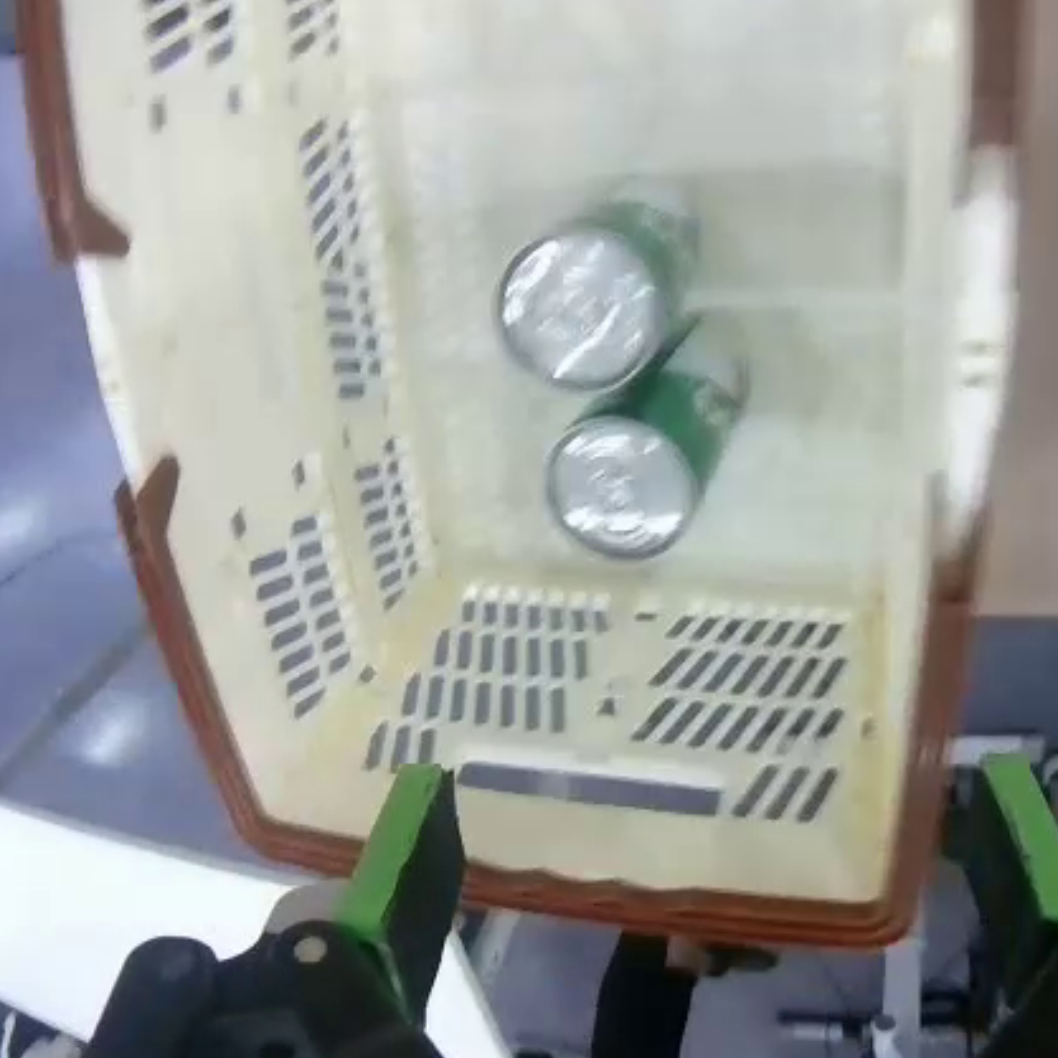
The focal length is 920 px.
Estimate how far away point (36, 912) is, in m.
0.893
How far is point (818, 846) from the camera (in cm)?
30.6
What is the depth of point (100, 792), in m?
2.164
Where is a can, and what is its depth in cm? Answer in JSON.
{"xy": [594, 293], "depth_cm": 26.8}
